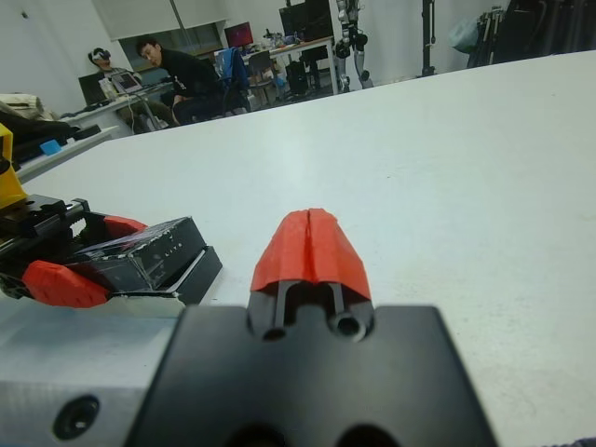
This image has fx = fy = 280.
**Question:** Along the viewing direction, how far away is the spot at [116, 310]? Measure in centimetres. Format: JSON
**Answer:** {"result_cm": 19.4}

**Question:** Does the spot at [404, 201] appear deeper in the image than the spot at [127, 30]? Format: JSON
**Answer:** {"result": false}

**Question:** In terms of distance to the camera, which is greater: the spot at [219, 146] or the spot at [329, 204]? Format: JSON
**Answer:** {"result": "spot at [219, 146]"}

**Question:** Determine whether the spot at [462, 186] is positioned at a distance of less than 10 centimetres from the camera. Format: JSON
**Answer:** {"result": false}

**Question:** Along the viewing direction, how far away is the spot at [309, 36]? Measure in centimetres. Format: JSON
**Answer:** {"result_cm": 348.6}

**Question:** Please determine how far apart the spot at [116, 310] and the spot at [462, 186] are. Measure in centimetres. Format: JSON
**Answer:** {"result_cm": 27.7}

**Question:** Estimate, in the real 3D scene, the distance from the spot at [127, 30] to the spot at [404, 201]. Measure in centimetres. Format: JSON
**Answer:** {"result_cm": 457.7}

